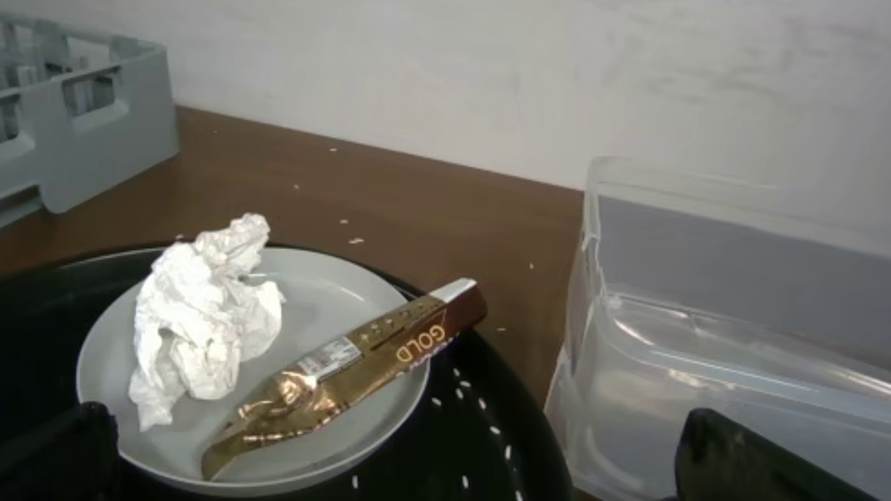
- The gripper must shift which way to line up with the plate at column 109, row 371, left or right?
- Left, judging by the image.
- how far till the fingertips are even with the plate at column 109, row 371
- Around 17.7 centimetres forward.
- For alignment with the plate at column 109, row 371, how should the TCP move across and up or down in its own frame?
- Move the gripper 15.2 centimetres left and 13.1 centimetres down.
